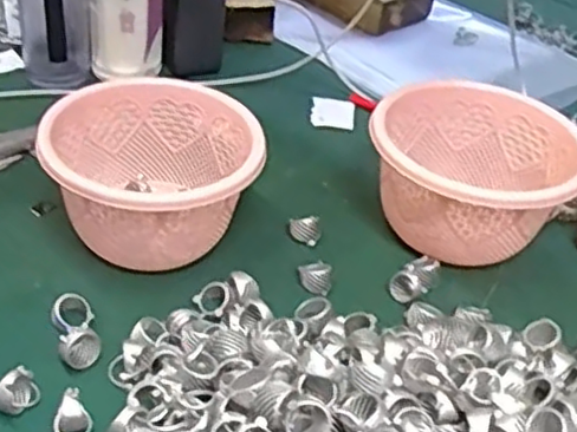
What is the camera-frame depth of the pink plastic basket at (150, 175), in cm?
55.1
